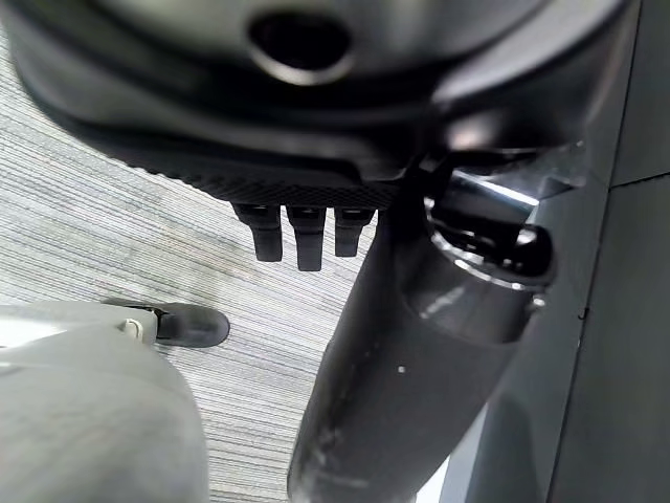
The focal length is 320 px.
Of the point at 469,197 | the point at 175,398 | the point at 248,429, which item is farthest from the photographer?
the point at 248,429

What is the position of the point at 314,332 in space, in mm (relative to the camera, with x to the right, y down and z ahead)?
(-75, 145, 654)

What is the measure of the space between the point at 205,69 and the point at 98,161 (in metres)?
0.620

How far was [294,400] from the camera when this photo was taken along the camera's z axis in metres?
0.635

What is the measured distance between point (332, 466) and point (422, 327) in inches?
2.05

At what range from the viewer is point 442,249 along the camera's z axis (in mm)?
61

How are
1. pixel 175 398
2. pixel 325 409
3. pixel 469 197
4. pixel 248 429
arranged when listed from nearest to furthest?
pixel 469 197
pixel 325 409
pixel 175 398
pixel 248 429

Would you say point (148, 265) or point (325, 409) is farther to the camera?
point (148, 265)

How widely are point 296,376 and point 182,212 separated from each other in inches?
14.90

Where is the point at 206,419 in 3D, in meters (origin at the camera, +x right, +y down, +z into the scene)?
(-0.261, 0.285, 0.574)

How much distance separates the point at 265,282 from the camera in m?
0.616

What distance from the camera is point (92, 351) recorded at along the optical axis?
0.143 m

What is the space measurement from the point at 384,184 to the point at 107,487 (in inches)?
3.85

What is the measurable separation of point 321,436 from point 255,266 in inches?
21.72

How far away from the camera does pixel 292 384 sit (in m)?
0.635

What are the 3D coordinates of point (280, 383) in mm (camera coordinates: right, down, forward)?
(-140, 238, 625)

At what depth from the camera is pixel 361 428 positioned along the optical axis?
0.078 metres

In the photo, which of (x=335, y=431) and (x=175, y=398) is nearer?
(x=335, y=431)

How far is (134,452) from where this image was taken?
0.072 metres

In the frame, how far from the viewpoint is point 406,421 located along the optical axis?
7.5 cm

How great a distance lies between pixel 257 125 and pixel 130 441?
77 mm

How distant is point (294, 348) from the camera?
2.091 ft

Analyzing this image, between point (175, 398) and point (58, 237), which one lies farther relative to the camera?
point (58, 237)
